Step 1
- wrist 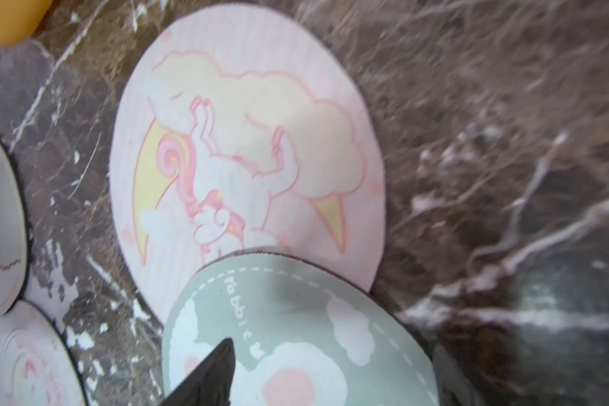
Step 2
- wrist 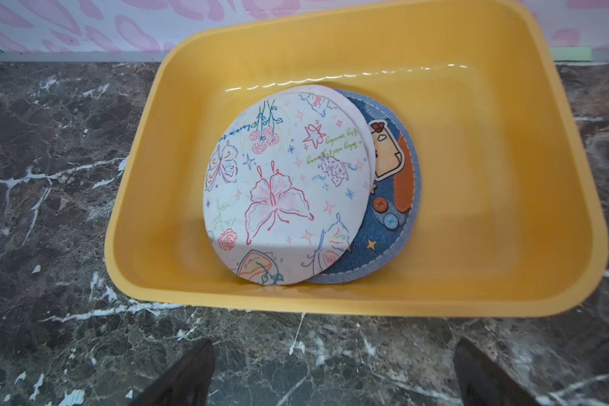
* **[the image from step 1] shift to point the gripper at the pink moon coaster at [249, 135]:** 46mm left / 54mm up
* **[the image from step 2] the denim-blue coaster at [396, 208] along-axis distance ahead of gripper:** 130mm
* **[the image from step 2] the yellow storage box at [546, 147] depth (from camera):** 185mm
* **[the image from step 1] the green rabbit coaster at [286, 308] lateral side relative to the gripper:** left
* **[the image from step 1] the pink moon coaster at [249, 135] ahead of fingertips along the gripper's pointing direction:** 57mm
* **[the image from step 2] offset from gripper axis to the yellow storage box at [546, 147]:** 155mm right / 29mm up
